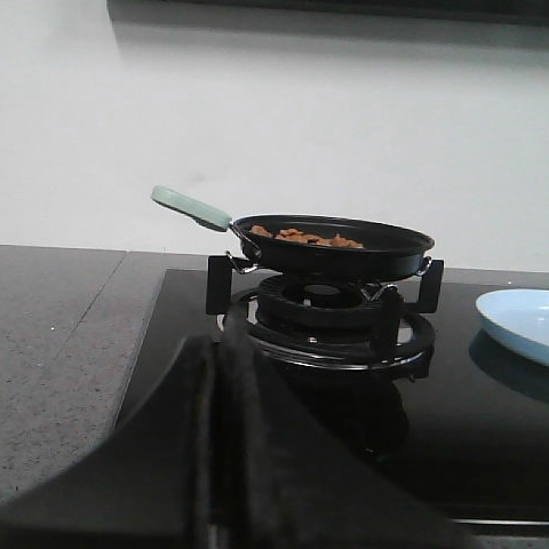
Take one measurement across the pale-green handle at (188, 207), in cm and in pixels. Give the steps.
Real span ≈ 6.3 cm
Edge pixels: (153, 192), (230, 226)
Span in the image = sqrt((230 - 153)^2 + (226 - 192)^2) = 84 px
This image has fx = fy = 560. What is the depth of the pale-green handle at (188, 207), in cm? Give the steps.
Distance from the camera = focal length * real span / span in the image = 560 * 6.3 / 84 = 42.0 cm
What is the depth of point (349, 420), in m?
0.342
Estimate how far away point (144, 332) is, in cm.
47.2
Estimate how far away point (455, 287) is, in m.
0.642
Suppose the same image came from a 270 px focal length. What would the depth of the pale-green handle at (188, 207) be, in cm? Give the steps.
Distance from the camera = focal length * real span / span in the image = 270 * 6.3 / 84 = 20.2 cm
